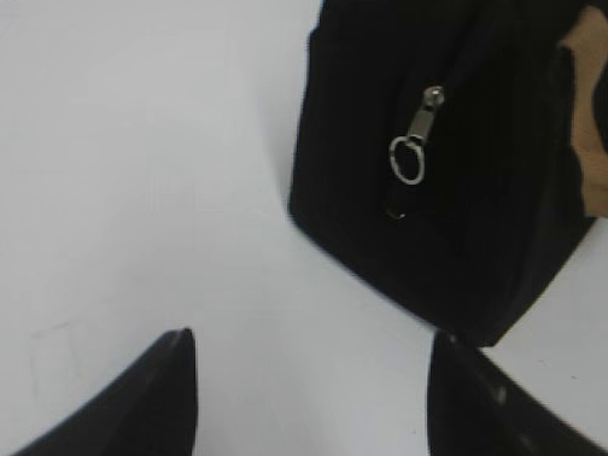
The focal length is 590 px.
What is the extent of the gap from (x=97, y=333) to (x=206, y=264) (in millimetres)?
79

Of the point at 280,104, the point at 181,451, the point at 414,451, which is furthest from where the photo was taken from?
the point at 280,104

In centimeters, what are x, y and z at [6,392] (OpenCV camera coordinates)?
(-17.8, 9.9, 36.1)

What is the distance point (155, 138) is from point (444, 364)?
0.369m

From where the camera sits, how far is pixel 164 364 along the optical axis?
100mm

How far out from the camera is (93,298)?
382 millimetres

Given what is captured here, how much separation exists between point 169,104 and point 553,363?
317 mm

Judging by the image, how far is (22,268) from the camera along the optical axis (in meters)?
0.399

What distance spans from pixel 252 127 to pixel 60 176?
5.64 inches

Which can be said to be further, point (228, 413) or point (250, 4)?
point (250, 4)

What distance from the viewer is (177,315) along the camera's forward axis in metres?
0.369

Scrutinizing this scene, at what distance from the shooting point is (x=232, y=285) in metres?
0.374

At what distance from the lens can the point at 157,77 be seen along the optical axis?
46.6 cm

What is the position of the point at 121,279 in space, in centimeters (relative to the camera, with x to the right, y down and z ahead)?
(-11.9, 3.3, 38.6)

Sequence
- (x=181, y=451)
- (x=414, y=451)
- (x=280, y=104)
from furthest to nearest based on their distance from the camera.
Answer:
(x=280, y=104)
(x=414, y=451)
(x=181, y=451)

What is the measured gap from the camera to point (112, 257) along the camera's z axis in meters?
0.394

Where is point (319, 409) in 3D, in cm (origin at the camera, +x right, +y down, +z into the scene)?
(0.8, 10.1, 33.2)

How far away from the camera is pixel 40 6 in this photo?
20.63 inches

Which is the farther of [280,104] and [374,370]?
[280,104]

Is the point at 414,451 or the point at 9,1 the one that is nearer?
the point at 414,451

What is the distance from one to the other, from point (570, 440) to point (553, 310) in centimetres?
28.2

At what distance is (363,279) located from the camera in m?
0.360

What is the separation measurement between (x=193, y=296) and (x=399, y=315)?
0.129 meters
